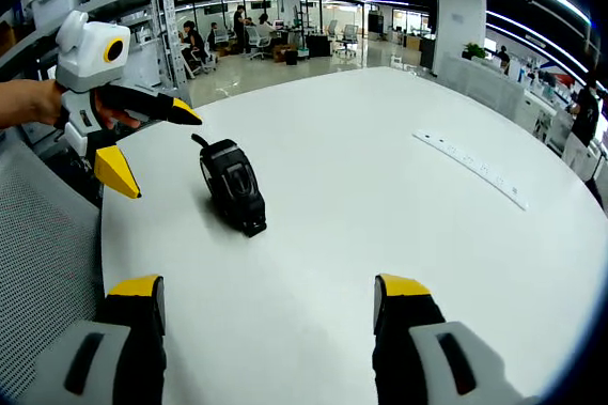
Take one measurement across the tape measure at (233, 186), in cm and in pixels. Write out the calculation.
True span ≈ 11.2 cm
Edges: (215, 142), (254, 234)
Span in the image = √((254 − 215)² + (234 − 142)²) = 100 px
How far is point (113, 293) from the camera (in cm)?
7.7
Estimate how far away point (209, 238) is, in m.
0.248
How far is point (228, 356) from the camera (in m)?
0.143
